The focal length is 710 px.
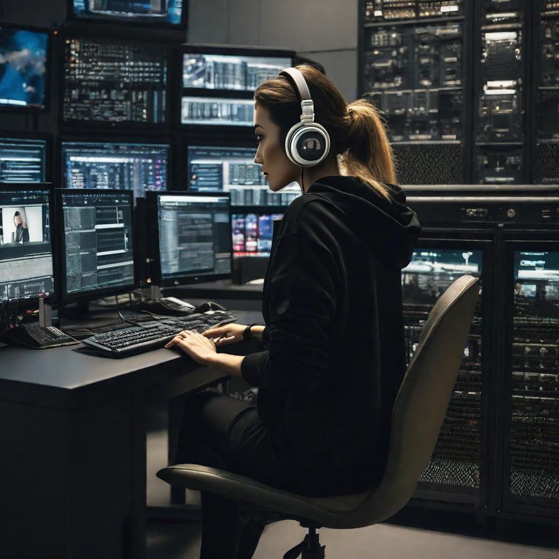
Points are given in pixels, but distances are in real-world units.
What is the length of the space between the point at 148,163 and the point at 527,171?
1.63 meters

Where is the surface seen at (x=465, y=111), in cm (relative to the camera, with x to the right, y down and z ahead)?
(71, -64, 273)

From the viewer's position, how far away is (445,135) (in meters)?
2.83

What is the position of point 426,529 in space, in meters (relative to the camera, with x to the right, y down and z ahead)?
(0.53, 0.90, 2.58)

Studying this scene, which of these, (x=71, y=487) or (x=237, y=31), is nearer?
(x=71, y=487)

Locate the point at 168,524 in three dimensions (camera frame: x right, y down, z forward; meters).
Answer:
(-0.39, 0.87, 2.52)

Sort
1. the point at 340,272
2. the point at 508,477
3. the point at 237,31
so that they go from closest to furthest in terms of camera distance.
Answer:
1. the point at 340,272
2. the point at 508,477
3. the point at 237,31

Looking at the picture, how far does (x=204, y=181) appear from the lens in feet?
11.0

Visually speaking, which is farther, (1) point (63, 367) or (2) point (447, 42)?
(2) point (447, 42)

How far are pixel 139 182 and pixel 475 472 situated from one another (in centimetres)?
188

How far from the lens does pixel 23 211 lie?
205cm

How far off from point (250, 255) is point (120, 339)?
151 centimetres

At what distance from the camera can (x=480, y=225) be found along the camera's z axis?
2513 mm

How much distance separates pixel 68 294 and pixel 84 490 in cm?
85

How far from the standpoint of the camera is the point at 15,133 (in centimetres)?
287

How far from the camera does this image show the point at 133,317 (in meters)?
2.40

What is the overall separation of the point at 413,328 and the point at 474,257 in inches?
14.4

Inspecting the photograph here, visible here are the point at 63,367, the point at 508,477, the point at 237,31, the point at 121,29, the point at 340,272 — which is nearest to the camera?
the point at 340,272

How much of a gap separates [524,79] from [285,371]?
179 cm

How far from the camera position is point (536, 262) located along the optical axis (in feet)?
8.47

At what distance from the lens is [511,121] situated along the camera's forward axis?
2702 mm

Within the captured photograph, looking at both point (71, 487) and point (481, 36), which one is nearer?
point (71, 487)

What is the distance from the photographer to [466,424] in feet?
8.61
